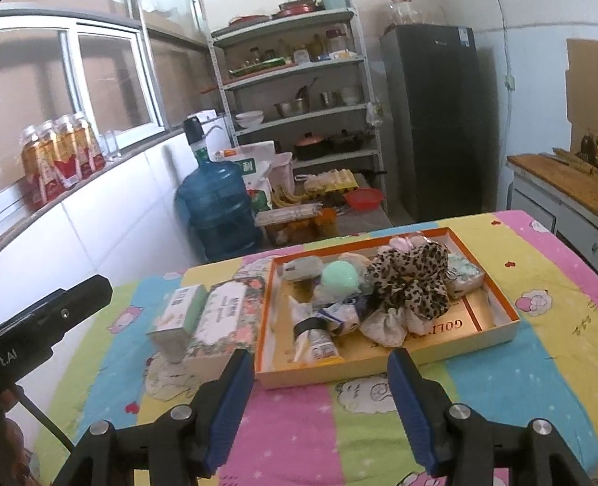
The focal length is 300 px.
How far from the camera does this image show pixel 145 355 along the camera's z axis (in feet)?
1.30

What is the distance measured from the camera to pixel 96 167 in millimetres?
640

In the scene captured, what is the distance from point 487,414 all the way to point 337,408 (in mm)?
154

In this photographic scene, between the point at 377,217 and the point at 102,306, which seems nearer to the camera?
the point at 102,306

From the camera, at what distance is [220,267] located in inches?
22.64

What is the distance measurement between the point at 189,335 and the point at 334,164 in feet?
6.64

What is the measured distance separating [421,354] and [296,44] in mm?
2359

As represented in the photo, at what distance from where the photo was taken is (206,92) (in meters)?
1.85

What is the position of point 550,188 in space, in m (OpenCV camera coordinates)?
(0.875, -0.227, 0.748)

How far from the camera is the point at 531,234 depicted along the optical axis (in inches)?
16.67

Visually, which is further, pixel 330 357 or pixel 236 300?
pixel 236 300

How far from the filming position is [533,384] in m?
0.21

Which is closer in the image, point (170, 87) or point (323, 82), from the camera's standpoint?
point (170, 87)

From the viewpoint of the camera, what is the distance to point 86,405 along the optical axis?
1.059 feet

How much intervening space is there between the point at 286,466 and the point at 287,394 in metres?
0.08

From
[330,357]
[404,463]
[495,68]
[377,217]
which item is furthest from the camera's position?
[495,68]

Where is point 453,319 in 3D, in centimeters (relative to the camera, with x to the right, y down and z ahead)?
(18.8, 9.0, 31.5)

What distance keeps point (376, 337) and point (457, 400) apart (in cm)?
11.7

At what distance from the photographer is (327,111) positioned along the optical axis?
191.2cm

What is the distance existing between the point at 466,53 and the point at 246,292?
202.5cm

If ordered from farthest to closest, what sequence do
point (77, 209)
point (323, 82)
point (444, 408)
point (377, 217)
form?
point (323, 82), point (377, 217), point (77, 209), point (444, 408)

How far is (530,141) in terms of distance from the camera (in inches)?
54.47

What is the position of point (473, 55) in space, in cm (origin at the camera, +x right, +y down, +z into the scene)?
(109.2, -128.8, 139.9)
